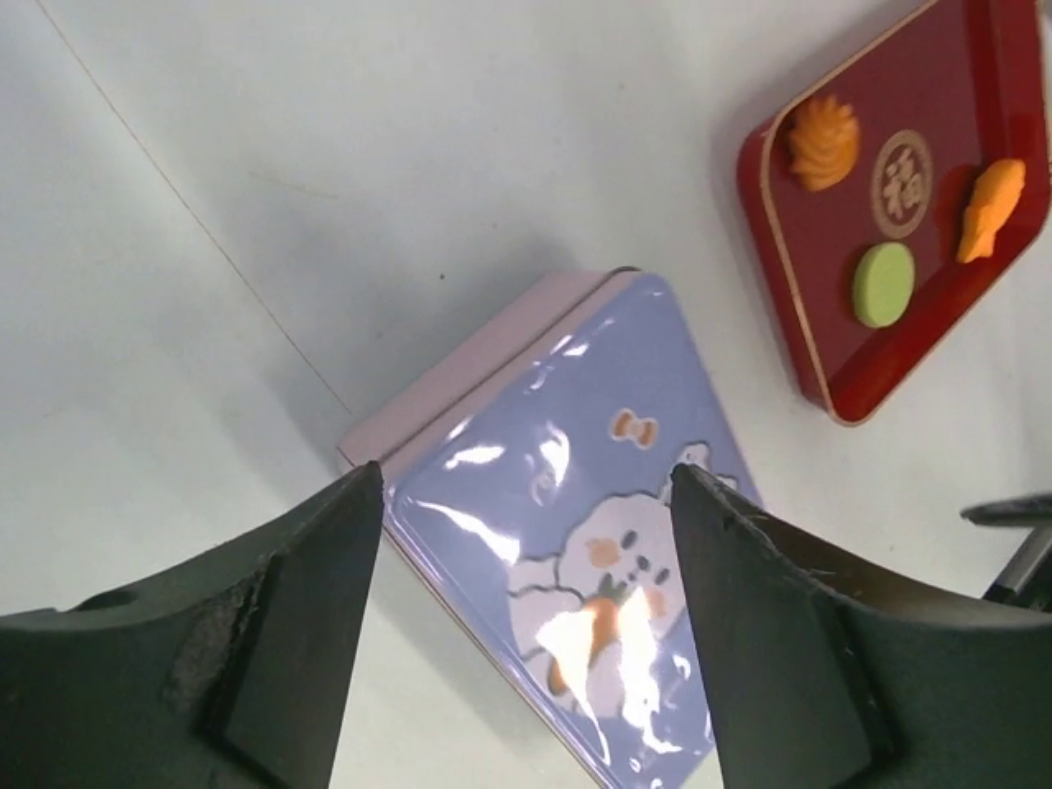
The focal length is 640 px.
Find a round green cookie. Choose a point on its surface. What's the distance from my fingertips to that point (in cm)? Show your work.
Where the fingertips would meet: at (523, 476), depth: about 14.9 cm
Round green cookie: at (885, 275), depth: about 33.6 cm
Forward = object depth - fingertip depth = 33.6 - 14.9 = 18.7 cm
Right of the fingertips: about 18.8 cm
Down from the fingertips: about -8.3 cm
Distance = sqrt(forward^2 + right^2 + down^2) = sqrt(18.7^2 + 18.8^2 + (-8.3)^2) = 27.8 cm
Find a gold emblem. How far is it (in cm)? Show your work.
Location: (899, 189)
Edges: (902, 130), (902, 237)
Apparent span = 237 - 130 = 107 px
Physical span: about 5.6 cm
Distance from the camera = focal length * physical span / apparent span = 640 * 5.6 / 107 = 33.5 cm
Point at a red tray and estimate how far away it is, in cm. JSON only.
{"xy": [950, 83], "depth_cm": 35.4}
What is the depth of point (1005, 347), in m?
0.451
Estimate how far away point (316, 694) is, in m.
0.099
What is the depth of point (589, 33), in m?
0.231
